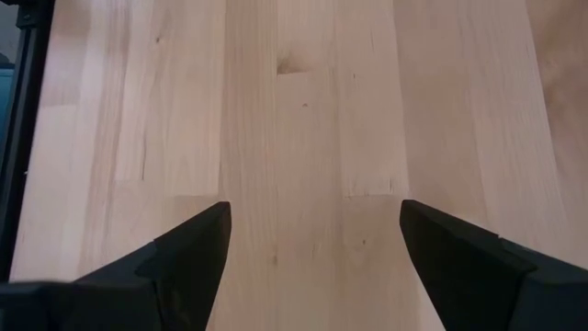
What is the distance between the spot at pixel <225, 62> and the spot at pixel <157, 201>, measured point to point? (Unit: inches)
5.0 inches

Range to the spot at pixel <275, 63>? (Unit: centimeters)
24.4 centimeters

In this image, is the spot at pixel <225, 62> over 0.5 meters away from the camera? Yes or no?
no

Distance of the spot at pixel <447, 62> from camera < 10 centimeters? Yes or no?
no

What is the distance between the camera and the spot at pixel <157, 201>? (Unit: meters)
0.239 meters

